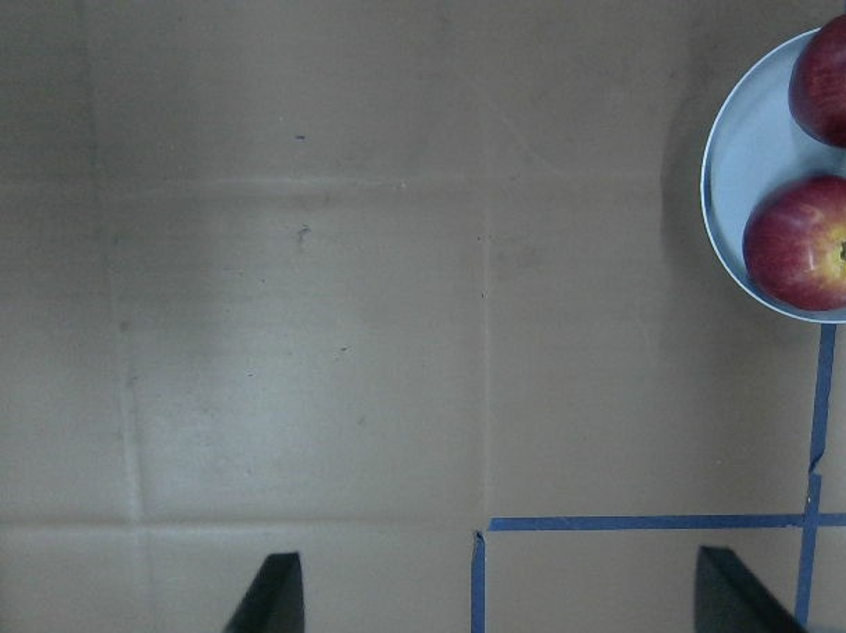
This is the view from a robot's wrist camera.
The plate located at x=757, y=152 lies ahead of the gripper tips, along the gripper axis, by 0.27m.
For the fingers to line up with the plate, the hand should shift 0.18m to the right.
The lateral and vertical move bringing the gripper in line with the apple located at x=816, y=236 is 0.19m to the right and 0.09m up.
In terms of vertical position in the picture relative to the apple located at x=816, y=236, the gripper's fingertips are further down.
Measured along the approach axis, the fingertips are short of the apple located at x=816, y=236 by 0.21m.
